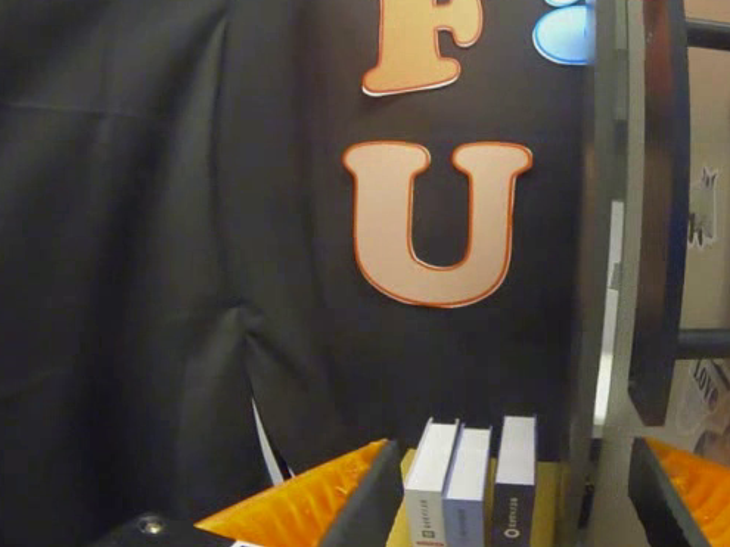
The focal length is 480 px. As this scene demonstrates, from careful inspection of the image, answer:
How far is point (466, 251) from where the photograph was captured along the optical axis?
0.77m

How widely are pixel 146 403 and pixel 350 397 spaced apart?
15.64 inches

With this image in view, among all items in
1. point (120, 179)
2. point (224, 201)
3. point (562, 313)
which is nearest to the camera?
point (120, 179)

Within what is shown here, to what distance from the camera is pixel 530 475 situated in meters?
0.36

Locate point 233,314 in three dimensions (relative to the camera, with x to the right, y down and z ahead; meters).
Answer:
(-0.243, 0.086, 0.836)

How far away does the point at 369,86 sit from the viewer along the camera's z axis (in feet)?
2.62

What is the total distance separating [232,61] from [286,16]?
156mm

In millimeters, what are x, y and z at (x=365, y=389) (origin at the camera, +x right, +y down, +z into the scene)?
(-10, 251, 886)

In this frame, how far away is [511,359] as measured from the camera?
0.78 metres

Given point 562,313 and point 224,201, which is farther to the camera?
point 224,201

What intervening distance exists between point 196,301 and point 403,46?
24.41 inches

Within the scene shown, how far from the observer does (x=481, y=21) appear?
28.16 inches

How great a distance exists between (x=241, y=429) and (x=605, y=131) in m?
0.81

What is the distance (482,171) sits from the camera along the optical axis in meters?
0.74

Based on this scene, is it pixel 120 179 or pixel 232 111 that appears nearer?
pixel 120 179

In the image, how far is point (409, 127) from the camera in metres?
0.78

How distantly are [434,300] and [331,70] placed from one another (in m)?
0.52

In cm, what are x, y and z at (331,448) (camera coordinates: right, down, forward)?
(-9.3, 40.7, 92.2)

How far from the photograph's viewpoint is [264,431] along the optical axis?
2.909ft

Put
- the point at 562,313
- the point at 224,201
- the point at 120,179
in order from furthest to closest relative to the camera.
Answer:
the point at 224,201
the point at 562,313
the point at 120,179

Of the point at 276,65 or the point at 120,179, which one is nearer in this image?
the point at 120,179

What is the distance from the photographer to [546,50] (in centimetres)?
68.5

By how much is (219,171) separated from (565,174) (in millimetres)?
611
